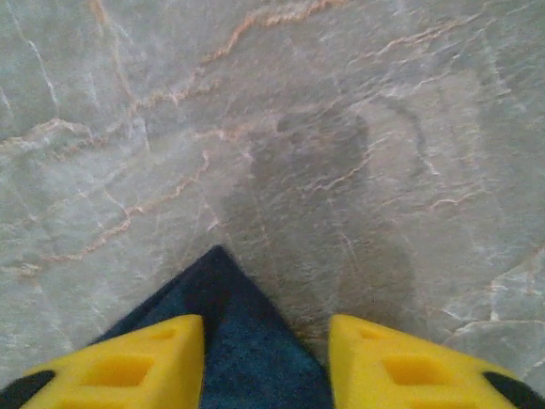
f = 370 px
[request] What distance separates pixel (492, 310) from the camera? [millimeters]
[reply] 90 mm.
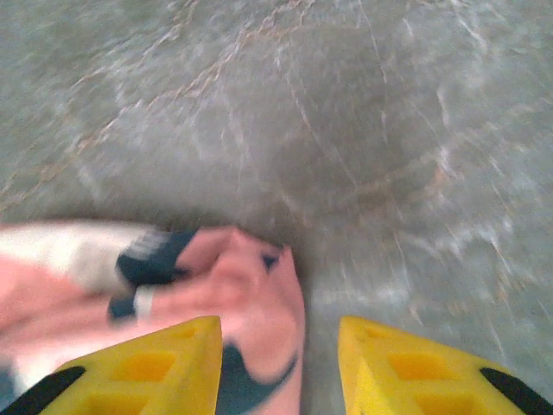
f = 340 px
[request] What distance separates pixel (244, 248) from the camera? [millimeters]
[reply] 122 mm.
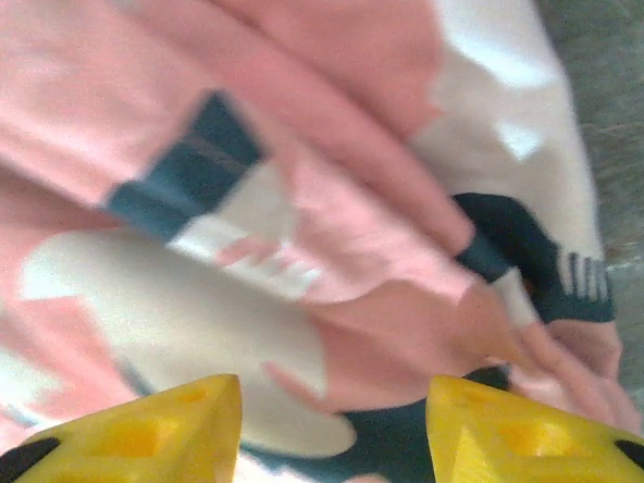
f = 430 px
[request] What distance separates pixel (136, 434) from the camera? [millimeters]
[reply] 73 mm.
